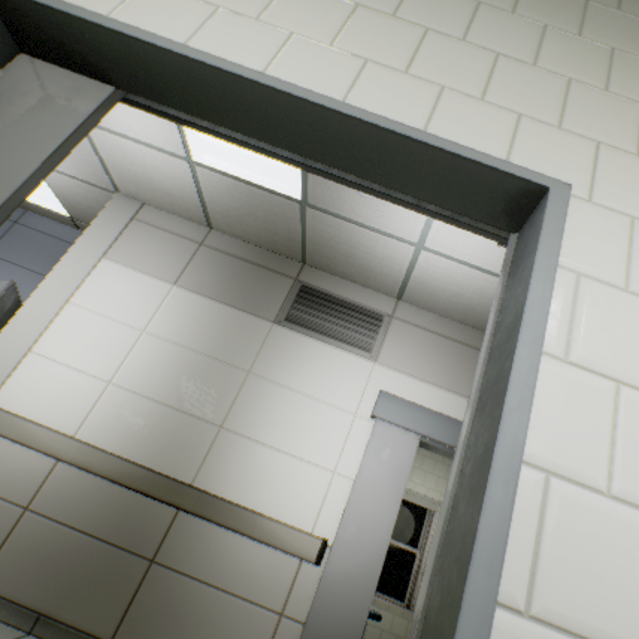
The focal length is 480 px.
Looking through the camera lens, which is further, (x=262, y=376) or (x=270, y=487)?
(x=262, y=376)

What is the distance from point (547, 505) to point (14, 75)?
197 cm

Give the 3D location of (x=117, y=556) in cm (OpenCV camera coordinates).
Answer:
(-141, 166, 380)

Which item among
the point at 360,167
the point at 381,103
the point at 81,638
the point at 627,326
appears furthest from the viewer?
the point at 81,638

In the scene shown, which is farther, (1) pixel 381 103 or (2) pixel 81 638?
(2) pixel 81 638

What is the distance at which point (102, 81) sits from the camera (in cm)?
163

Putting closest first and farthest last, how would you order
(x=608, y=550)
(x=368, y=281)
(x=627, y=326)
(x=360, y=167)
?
(x=608, y=550)
(x=627, y=326)
(x=360, y=167)
(x=368, y=281)

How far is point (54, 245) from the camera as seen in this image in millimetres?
6228

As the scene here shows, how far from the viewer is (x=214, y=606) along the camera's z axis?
3.67 metres

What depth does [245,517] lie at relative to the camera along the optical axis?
385 cm

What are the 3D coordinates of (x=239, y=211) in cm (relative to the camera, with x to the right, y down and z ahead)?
(-70, -99, 437)

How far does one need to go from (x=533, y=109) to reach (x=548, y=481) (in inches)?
42.4

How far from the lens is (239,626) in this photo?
3.63 meters

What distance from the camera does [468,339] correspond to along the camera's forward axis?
450 cm

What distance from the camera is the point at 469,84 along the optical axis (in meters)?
1.39

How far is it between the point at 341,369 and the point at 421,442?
943mm

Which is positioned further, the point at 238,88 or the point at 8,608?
the point at 8,608

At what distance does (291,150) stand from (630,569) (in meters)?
1.39

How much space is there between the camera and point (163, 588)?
146 inches

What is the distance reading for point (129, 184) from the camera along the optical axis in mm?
4762

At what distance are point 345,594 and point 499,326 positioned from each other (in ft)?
10.1

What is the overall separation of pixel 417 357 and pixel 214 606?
244 centimetres

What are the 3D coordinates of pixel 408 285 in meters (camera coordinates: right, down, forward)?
(0.84, -0.32, 4.32)
